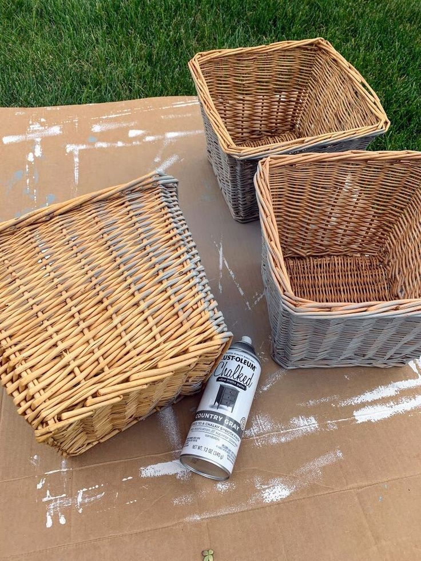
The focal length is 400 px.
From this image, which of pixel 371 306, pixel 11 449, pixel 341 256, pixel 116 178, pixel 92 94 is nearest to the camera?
pixel 371 306

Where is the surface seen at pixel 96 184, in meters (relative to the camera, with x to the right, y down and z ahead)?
(-0.33, -0.28, 1.16)

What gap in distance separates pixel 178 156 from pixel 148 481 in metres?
0.91

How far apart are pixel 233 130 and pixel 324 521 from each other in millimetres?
1010

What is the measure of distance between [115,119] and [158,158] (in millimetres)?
230

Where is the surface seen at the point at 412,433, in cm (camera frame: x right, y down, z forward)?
(40, 30, 79)

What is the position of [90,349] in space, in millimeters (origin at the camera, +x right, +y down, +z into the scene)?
(-171, 98, 565)

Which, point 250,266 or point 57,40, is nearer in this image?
point 250,266

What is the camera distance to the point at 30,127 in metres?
1.28

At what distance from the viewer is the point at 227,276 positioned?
1004 mm

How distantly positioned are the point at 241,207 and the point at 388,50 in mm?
1048

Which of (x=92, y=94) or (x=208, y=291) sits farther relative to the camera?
(x=92, y=94)

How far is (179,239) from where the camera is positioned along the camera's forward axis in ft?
2.28

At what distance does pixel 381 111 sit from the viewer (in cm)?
90

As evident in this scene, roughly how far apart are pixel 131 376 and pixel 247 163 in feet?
1.76

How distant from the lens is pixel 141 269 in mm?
646

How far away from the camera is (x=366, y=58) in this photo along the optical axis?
1.51 metres

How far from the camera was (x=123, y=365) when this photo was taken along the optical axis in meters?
0.56

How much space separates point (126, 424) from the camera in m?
0.74

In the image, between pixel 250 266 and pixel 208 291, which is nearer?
pixel 208 291

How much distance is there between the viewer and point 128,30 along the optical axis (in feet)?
5.24

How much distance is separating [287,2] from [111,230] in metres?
1.53

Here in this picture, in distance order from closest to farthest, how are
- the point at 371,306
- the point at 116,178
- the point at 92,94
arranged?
the point at 371,306
the point at 116,178
the point at 92,94
